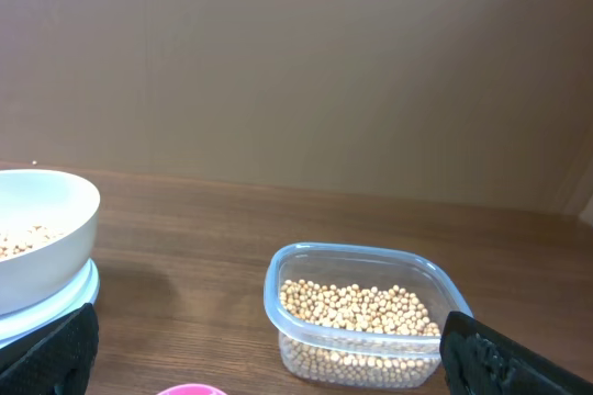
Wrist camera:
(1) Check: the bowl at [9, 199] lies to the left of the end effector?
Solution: Yes
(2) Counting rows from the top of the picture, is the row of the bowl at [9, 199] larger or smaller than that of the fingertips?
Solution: The row number is smaller for the bowl at [9, 199].
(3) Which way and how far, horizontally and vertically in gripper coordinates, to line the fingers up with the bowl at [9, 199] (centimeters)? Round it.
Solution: It's 27 centimeters to the left and 8 centimeters down in the gripper's frame.
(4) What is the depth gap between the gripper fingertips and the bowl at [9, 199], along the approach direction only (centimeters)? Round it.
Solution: Estimated 25 centimeters.
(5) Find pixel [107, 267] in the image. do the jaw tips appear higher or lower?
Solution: In the image, the jaw tips appear lower than pixel [107, 267].
